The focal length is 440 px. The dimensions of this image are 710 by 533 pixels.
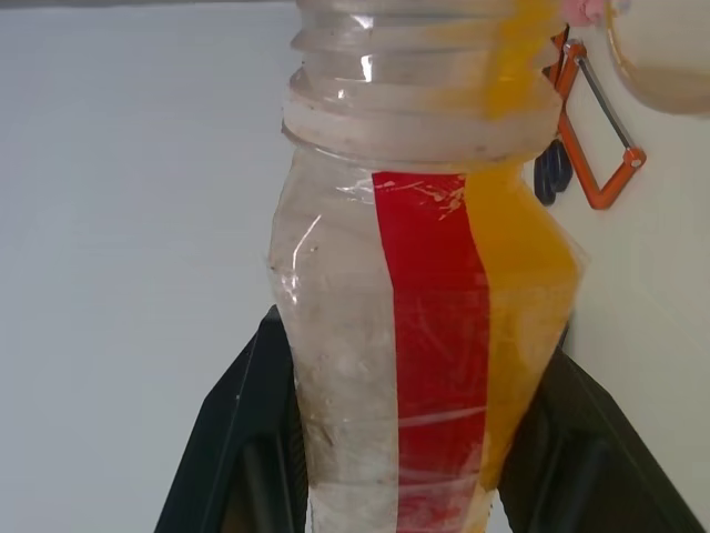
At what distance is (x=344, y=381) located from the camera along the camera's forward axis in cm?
6.4

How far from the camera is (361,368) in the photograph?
0.06 metres

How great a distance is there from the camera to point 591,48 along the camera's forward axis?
422 mm

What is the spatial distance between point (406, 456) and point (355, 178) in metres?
0.04

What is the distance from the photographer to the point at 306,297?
61 millimetres

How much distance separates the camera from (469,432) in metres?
0.07

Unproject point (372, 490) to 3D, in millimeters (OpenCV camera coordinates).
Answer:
(3, 37, 73)

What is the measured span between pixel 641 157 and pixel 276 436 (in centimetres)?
37.5

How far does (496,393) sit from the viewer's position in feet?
0.20

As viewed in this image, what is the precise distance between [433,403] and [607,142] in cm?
40.8

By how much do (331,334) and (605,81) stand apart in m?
0.44

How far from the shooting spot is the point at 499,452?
0.226 feet

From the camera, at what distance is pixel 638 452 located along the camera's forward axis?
0.06 meters

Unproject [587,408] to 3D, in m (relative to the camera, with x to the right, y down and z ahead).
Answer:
(0.033, 0.020, 0.062)

